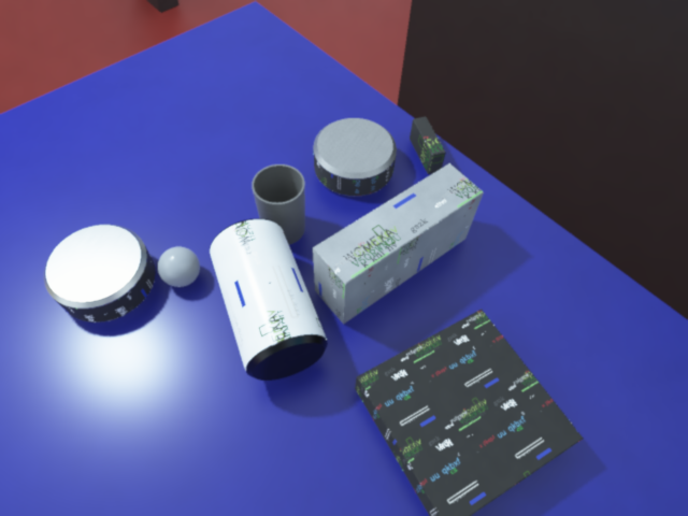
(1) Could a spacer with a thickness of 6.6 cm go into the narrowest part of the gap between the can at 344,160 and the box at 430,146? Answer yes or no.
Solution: no
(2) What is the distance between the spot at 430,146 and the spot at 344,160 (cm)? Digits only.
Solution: 9.3
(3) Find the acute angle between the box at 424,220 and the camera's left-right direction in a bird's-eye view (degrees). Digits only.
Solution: 38
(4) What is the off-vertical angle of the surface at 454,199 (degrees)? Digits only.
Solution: 90
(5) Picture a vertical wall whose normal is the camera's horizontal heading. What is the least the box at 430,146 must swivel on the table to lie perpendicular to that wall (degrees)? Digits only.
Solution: 19
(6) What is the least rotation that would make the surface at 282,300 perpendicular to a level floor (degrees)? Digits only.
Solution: 75
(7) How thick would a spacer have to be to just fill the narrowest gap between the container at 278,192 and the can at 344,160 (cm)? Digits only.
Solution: 4.2
